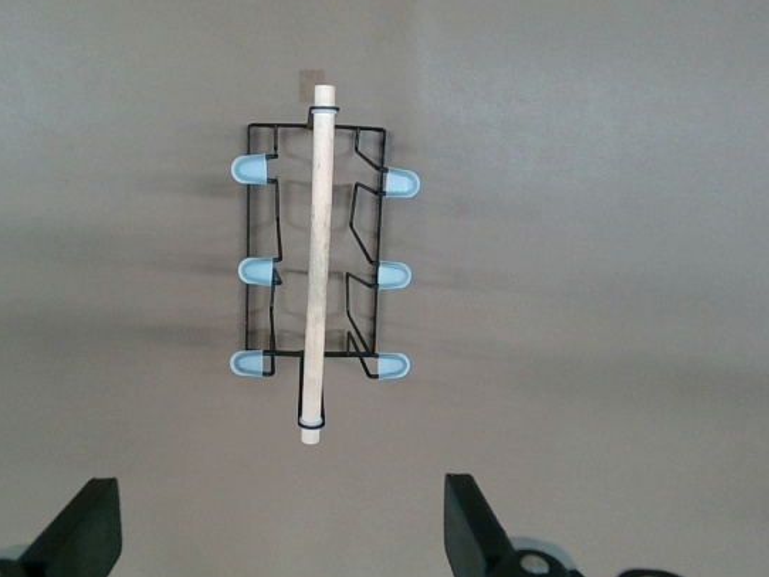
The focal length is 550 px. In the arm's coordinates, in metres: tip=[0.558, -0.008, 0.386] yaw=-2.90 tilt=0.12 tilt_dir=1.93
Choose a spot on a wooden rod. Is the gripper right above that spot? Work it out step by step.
Wooden rod: pixel (312, 262)
Going straight down, the gripper lands at: (302, 258)
Offset right in the image ≈ 0.010 m
Offset up in the image ≈ 0.026 m
Image right, in the arm's axes = (cos(yaw), sin(yaw)) = (cos(-2.90), sin(-2.90)) = (-0.971, -0.239)
Image up, in the arm's axes = (-sin(yaw), cos(yaw)) = (0.239, -0.971)
Move = offset right × image right + offset up × image up = 0.010 × (-0.971, -0.239) + 0.026 × (0.239, -0.971) = (-0.003, -0.028) m
Goal = tip + move = (0.558, -0.008) + (-0.003, -0.028) = (0.555, -0.036) m
Distance to move = √((-0.003)² + (-0.028)²) = 0.028 m
Lined up (within 0.02 m)? 0.028 ≥ 0.02, so no
